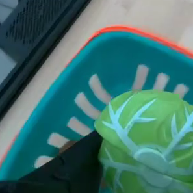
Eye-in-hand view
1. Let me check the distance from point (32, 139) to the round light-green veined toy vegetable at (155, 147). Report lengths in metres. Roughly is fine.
About 0.15 m apart.
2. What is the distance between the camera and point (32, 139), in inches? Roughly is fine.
8 in or so.
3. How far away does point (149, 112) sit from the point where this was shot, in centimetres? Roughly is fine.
That's 8 cm.
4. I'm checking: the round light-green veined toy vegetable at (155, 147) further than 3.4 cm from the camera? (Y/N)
Y
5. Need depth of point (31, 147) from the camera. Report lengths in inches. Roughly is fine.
About 8 in from the camera.
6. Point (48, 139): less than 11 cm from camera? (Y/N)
N
